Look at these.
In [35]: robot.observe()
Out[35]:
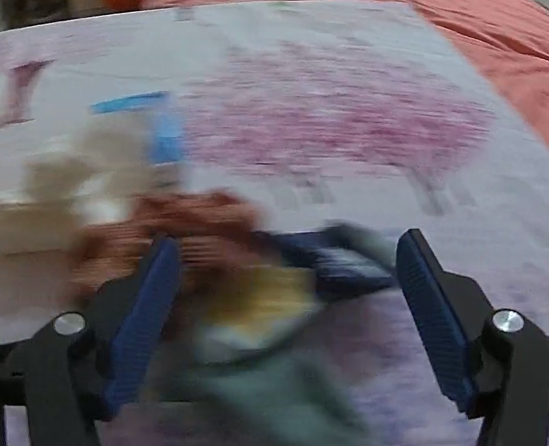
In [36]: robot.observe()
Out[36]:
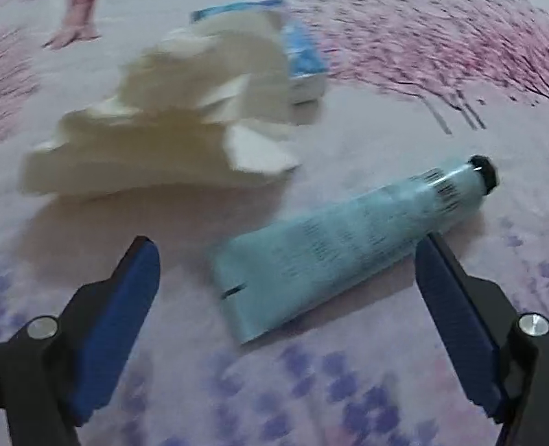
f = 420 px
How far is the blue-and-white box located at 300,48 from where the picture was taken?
The camera sees the blue-and-white box located at 300,48 at a depth of 7.7 inches.
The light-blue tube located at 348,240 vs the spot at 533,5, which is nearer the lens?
Checking the light-blue tube located at 348,240 against the spot at 533,5, the one with less depth is the light-blue tube located at 348,240.
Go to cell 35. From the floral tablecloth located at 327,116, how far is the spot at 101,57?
The floral tablecloth located at 327,116 and the spot at 101,57 are 8.3 inches apart.
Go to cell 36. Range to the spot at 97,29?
The camera depth at the spot at 97,29 is 9.2 inches.
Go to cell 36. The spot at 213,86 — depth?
The spot at 213,86 lies at roughly 5.6 inches from the camera.
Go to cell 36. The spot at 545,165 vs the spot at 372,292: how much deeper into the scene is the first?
From the viewpoint, the spot at 545,165 is farther than the spot at 372,292 by approximately 1.4 inches.
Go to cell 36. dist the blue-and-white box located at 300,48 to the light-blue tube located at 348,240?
The distance of the blue-and-white box located at 300,48 from the light-blue tube located at 348,240 is about 4.2 inches.
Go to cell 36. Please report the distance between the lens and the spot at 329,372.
The estimated depth of the spot at 329,372 from the camera is 5.3 inches.
